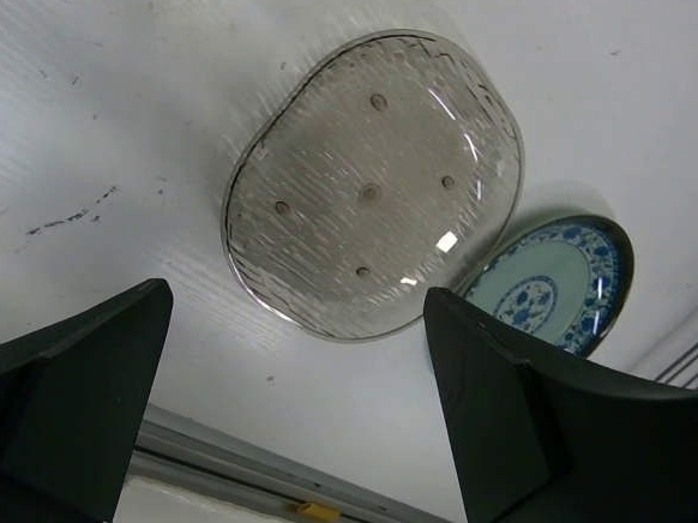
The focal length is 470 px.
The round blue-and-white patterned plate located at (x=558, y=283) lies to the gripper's right.
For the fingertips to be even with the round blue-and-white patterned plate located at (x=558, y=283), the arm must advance 96 millimetres.
